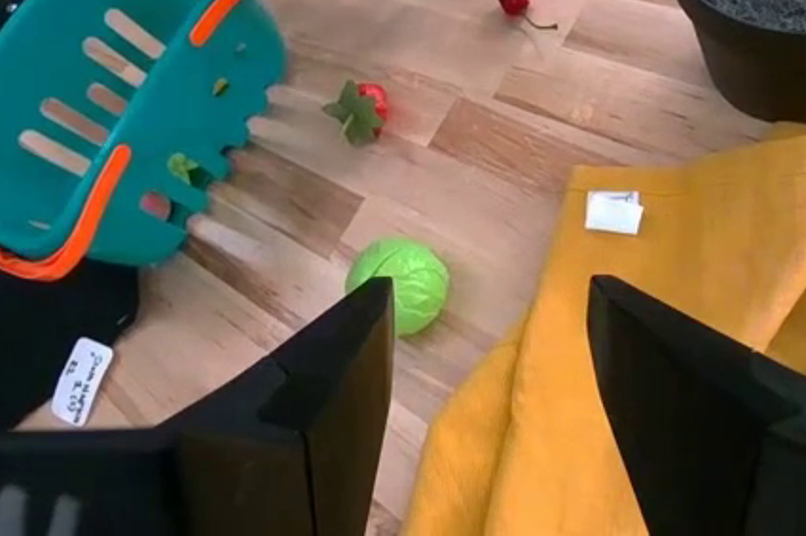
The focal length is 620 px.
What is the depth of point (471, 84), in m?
0.381
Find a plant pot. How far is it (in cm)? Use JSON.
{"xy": [793, 74], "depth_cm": 25.0}
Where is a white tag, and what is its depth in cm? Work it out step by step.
Position in the image: (611, 211)
Edges: (586, 213), (641, 213)
Span in pixels = 641 − 586 = 55 px
Physical span ≈ 2.6 cm
Distance = focal length × physical span ÷ span in pixels = 620 × 2.6 ÷ 55 = 29.3 cm
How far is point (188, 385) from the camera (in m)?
0.364
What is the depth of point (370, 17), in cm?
43.6
